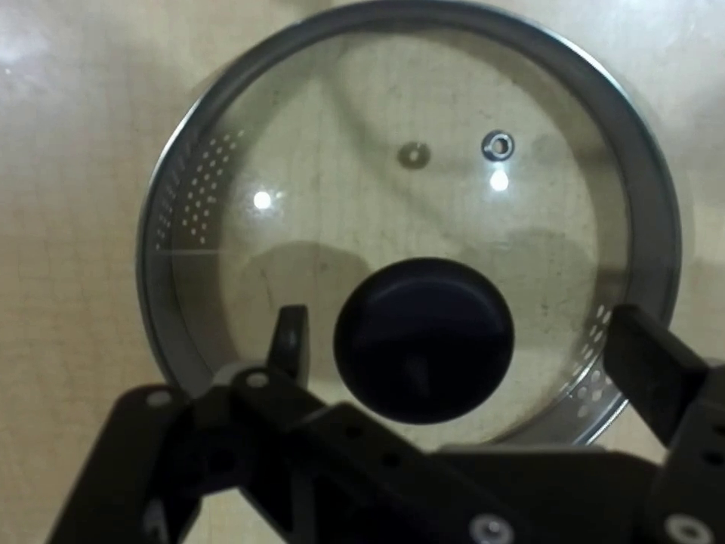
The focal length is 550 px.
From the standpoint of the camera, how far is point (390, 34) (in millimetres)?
212

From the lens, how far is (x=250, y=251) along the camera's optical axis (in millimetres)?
238

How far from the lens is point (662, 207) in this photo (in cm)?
22.4

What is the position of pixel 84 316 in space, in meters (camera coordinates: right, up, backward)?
(-0.124, -0.020, -0.247)

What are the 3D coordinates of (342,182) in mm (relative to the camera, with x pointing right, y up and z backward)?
(-8, 37, -230)

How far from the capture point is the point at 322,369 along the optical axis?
0.26 metres

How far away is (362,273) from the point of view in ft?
0.80

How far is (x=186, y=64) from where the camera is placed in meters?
0.21

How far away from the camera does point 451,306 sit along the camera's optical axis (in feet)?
0.52

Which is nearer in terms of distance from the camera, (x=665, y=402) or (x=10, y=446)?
(x=665, y=402)

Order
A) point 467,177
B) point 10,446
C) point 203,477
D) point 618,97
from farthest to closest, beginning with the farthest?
1. point 10,446
2. point 467,177
3. point 618,97
4. point 203,477

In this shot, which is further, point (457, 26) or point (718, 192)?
point (718, 192)

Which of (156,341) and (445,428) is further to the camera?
(445,428)

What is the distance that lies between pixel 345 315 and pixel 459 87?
0.366 feet

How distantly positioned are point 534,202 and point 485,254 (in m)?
0.03

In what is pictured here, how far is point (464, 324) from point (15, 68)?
0.20 metres

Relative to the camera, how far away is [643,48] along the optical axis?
0.22 meters

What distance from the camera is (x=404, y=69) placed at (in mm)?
216

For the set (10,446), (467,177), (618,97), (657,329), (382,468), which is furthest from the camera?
(10,446)

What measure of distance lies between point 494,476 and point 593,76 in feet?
0.55

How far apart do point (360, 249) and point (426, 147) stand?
5.1 cm

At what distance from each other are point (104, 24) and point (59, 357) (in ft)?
0.48

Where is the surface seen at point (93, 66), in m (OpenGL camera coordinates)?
(-0.104, 0.080, -0.214)
